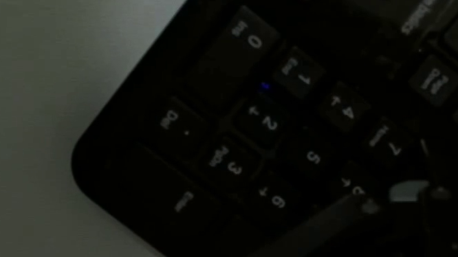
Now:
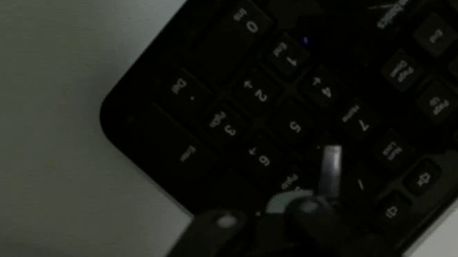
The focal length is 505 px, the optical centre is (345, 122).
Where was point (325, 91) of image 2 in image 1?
[346, 111]
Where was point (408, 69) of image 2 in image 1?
[441, 79]
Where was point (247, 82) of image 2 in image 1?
[252, 108]
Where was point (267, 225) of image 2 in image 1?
on the gripper
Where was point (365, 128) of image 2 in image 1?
[397, 152]
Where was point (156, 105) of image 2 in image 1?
[142, 145]
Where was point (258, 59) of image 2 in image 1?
[264, 80]
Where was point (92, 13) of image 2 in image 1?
[58, 41]
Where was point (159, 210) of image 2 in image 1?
out of view
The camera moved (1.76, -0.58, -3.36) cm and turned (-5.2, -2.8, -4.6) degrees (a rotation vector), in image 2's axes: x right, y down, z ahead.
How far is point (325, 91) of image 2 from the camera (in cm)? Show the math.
Match in image 1: (346, 111)
Lens distortion: small
With the camera's turn undone = (346, 111) rotated by (5.2, 2.8, 4.6) degrees = (374, 66)
Shift in x = 374 - 325 = 49 px
Pixels from centre = 374 - 345 = 29 px
Depth = (focal length * move right - pixels from centre * move ahead) / shift = (505 * 1.76 - 29 * (-3.36)) / 49 = (888.8 - (-97.44)) / 49 = 986.24 / 49 = 20.1 cm
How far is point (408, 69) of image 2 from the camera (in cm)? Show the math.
Match in image 1: (441, 79)
Lens distortion: small
With the camera's turn undone = (441, 79) rotated by (5.2, 2.8, 4.6) degrees = (473, 41)
Shift in x = 473 - 408 = 65 px
Pixels from centre = 473 - 345 = 128 px
Depth = (focal length * move right - pixels from centre * move ahead) / shift = (505 * 1.76 - 128 * (-3.36)) / 65 = (888.8 - (-430.08)) / 65 = 1318.88 / 65 = 20.3 cm
